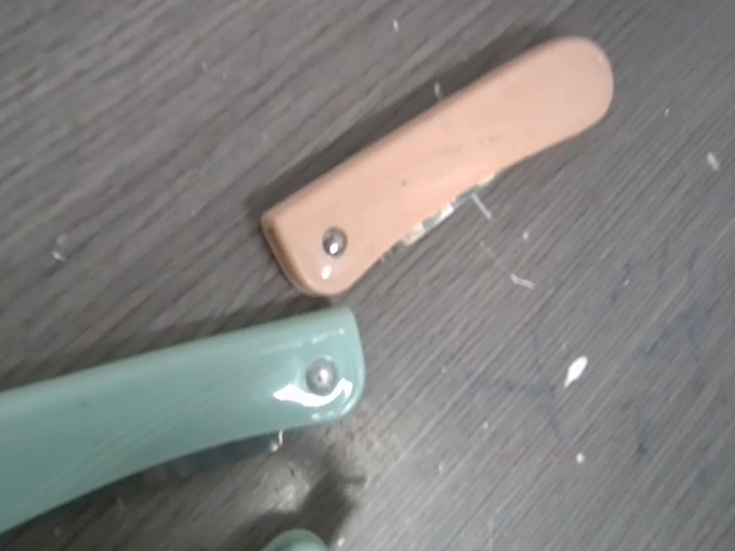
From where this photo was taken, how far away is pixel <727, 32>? About 18.8 centimeters.
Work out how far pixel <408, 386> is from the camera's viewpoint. About 12.4 centimeters.
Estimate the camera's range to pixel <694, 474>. About 17.7 centimeters.
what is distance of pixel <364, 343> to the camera About 11.8 centimeters.
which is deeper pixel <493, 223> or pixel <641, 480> Pixel <641, 480>.
